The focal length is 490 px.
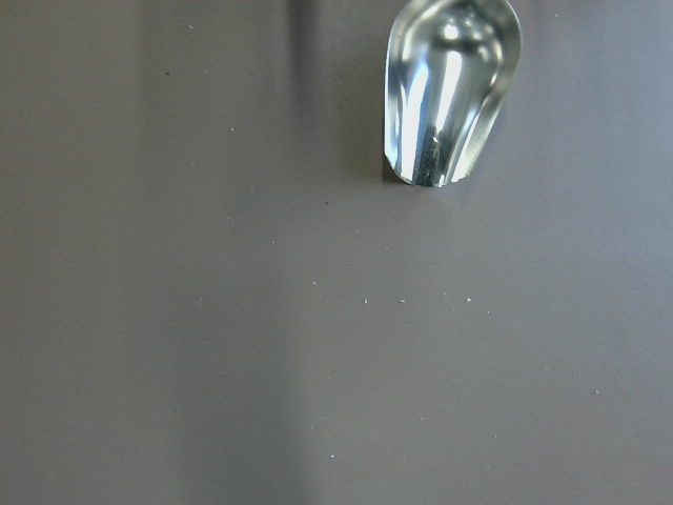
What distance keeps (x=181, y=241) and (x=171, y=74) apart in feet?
0.45

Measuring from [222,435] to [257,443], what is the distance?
0.03 m

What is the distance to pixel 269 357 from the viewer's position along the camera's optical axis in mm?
379

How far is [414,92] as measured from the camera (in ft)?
1.22

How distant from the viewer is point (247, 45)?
397 mm

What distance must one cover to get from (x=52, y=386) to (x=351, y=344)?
0.23m

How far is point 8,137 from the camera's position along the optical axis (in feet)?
1.28

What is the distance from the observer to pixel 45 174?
15.28 inches

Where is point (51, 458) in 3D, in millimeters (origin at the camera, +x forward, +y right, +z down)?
(372, -220, 159)

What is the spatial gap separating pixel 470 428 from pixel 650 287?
18.2cm

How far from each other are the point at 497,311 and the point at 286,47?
0.27 metres

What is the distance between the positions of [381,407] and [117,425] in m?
0.20

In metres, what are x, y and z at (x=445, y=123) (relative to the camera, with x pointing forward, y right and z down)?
(0.371, 0.082, -0.097)

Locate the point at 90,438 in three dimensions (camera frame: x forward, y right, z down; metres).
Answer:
(0.373, -0.190, 0.144)

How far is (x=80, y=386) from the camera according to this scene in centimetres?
37.6

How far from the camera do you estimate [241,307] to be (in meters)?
0.38

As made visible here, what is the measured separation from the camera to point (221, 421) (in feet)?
1.23

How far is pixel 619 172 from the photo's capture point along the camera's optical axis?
392mm
